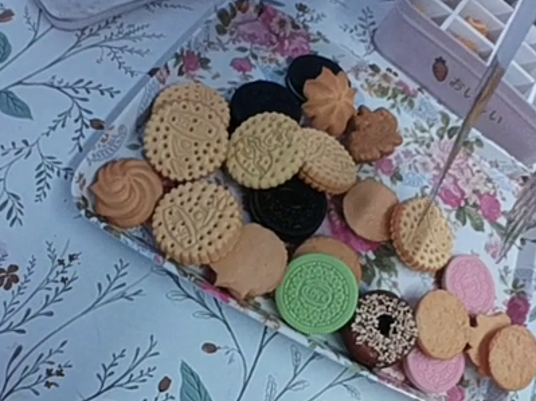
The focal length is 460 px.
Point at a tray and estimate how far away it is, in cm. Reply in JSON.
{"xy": [249, 42], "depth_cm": 31.7}
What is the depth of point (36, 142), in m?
0.25
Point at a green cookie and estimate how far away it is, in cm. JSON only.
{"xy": [319, 291], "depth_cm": 24.0}
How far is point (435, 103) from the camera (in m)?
0.36
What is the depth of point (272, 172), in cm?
24.9
